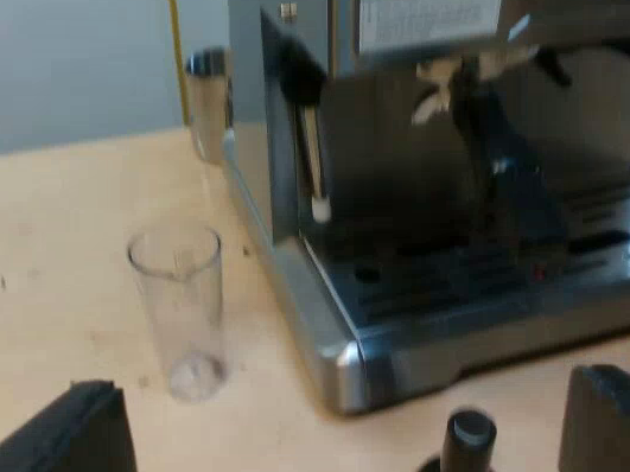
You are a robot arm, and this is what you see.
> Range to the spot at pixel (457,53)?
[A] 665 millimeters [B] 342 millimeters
[B]
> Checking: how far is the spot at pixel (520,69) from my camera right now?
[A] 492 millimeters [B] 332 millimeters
[A]
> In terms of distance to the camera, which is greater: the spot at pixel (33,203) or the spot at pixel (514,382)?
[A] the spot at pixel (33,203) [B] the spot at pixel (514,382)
[A]
